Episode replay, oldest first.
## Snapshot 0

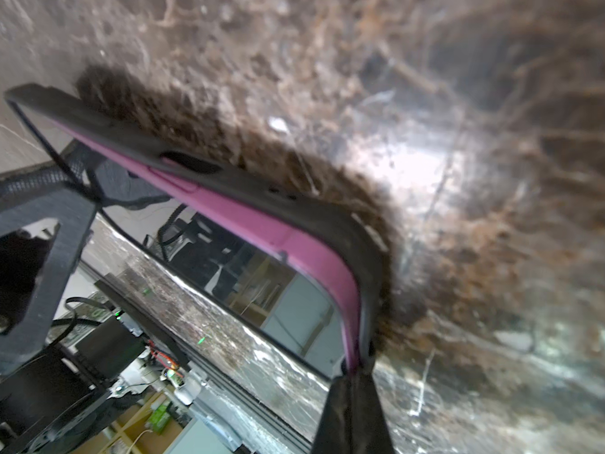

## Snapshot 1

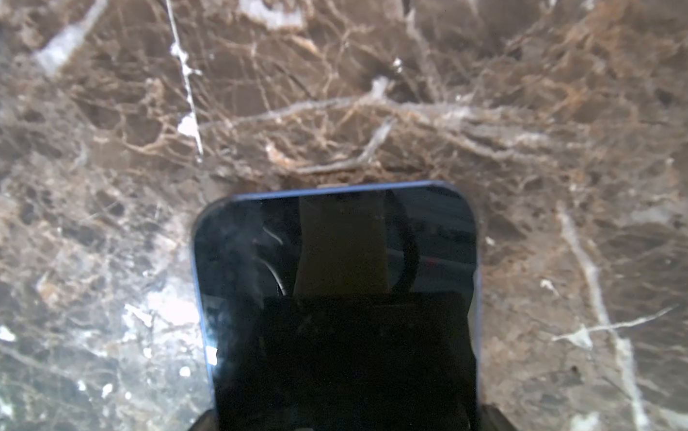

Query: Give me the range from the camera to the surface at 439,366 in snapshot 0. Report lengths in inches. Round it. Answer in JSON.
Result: {"answer_in": 3}
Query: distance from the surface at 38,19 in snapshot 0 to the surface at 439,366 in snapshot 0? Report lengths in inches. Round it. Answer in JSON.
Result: {"answer_in": 6}
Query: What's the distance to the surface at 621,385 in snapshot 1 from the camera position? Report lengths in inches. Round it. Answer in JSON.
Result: {"answer_in": 3}
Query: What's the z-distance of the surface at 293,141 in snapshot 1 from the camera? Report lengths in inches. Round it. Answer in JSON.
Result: {"answer_in": 3}
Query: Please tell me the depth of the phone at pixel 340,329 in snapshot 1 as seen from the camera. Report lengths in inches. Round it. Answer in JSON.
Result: {"answer_in": 3}
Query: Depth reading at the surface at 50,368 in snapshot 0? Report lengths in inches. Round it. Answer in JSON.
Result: {"answer_in": 16}
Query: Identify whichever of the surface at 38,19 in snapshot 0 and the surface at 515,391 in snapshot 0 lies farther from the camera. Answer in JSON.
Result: {"answer": "surface at 38,19 in snapshot 0"}
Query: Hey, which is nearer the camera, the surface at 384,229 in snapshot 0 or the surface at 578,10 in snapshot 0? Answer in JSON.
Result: {"answer": "surface at 578,10 in snapshot 0"}
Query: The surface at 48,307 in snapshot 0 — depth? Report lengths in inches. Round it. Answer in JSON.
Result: {"answer_in": 6}
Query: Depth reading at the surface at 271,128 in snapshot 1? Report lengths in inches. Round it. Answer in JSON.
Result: {"answer_in": 3}
